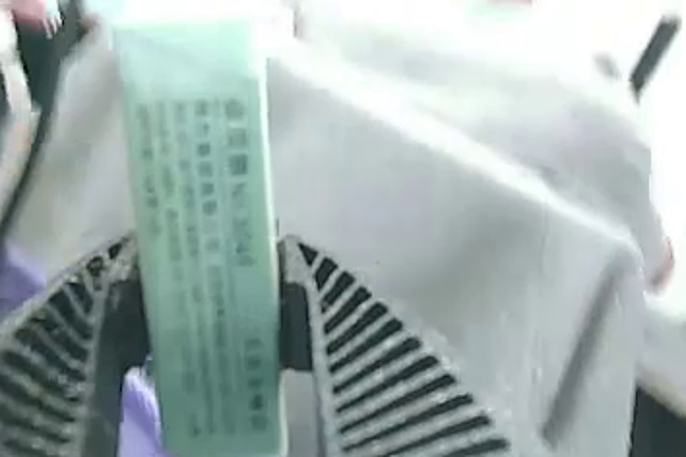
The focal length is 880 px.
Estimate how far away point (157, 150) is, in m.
0.111
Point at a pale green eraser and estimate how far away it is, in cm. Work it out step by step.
Location: (190, 74)
Opposite edges: (139, 245), (273, 236)
Size in pixels = sqrt((273 - 139)^2 + (245 - 236)^2) = 134 px
Real size: about 1.7 cm
Depth = focal length * real size / size in pixels = 880 * 1.7 / 134 = 11.2 cm
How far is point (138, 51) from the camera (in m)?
0.108
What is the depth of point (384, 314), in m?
0.107
